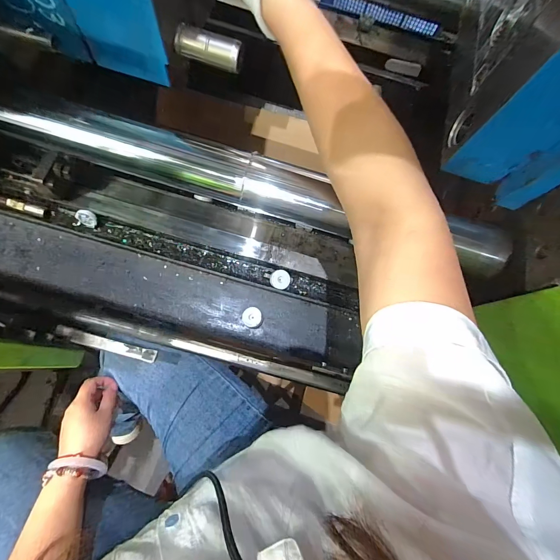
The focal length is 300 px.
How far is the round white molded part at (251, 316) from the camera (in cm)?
45.2
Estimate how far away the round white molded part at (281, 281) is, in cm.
46.9
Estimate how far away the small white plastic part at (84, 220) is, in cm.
46.2
